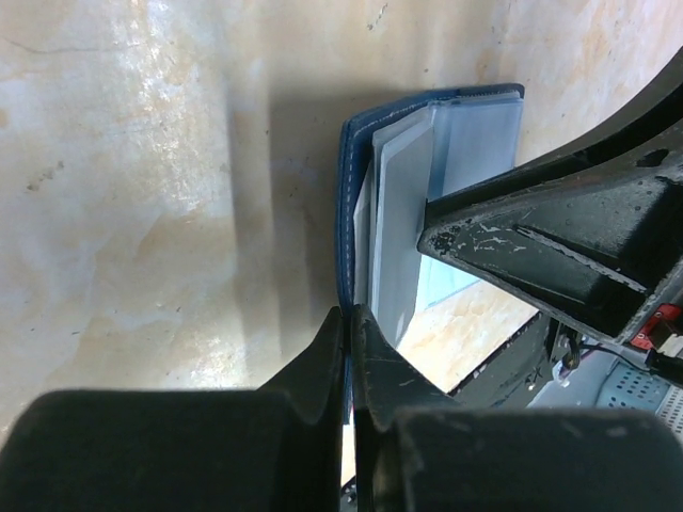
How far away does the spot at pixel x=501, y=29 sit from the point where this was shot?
~20.4 cm.
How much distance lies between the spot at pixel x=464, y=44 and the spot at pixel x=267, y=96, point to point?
~10.1 cm.
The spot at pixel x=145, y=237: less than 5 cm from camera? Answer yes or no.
No.
